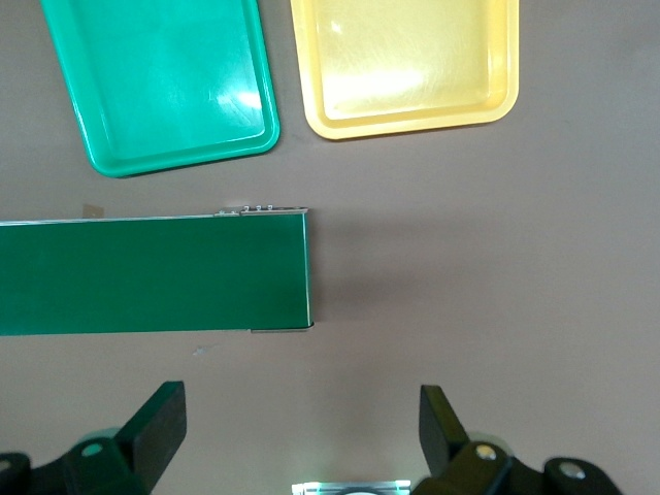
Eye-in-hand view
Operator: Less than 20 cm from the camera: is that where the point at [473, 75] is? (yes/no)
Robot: no
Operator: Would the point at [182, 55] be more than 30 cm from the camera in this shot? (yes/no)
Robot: yes
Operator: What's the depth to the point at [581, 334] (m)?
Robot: approximately 0.599 m
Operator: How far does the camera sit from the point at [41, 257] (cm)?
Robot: approximately 50.0 cm
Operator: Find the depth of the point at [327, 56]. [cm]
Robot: approximately 50.3 cm
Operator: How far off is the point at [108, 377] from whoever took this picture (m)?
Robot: approximately 0.620 m
